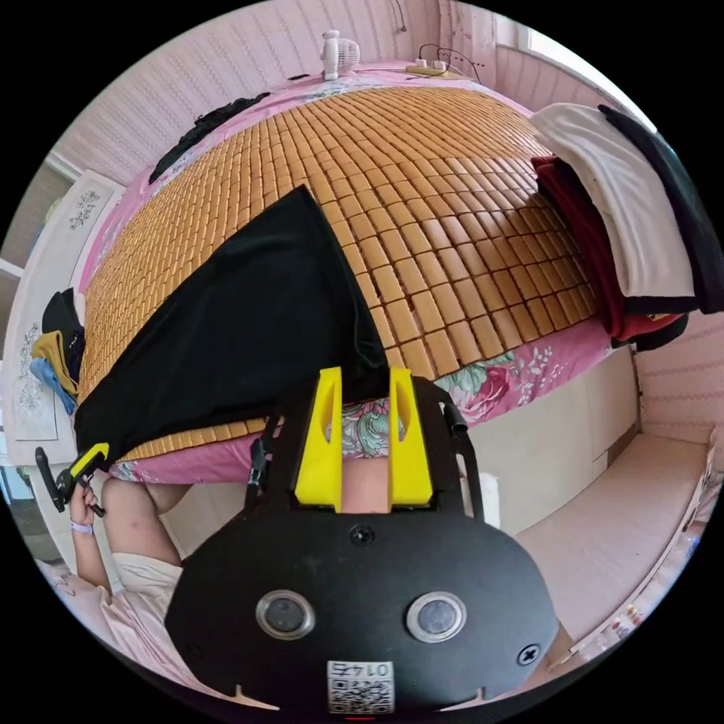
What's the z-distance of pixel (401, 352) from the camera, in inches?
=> 7.7 in
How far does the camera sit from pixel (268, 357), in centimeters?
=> 20.1 cm
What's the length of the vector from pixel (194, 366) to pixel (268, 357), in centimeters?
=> 11.7 cm
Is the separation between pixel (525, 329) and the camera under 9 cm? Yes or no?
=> no
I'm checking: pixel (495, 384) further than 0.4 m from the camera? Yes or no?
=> no
